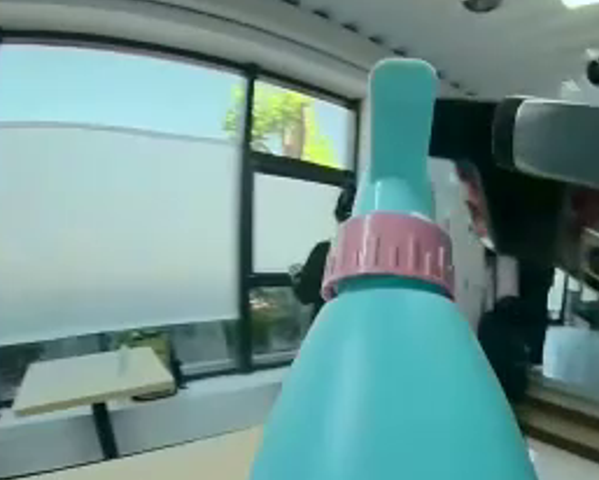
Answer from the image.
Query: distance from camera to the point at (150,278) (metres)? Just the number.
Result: 2.37
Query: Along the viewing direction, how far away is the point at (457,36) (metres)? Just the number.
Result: 2.42
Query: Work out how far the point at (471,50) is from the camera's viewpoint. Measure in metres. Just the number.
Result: 2.56
